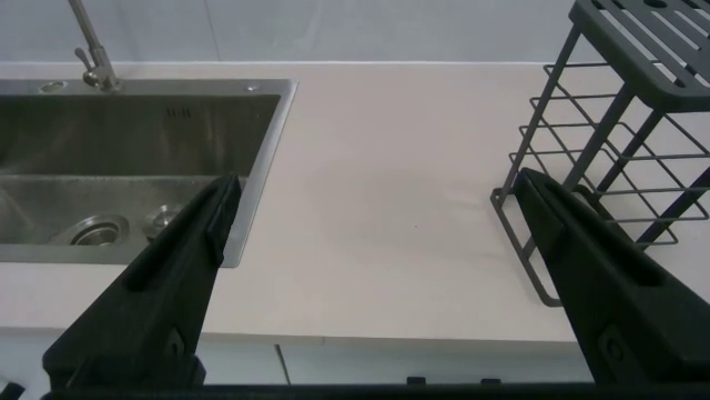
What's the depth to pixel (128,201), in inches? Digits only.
25.4
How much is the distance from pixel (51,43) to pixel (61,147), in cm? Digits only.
21.1
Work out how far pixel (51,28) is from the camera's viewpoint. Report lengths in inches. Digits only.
26.5
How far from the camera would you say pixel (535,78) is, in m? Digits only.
0.668
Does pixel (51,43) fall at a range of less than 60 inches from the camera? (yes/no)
yes
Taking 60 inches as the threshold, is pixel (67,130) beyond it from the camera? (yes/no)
no
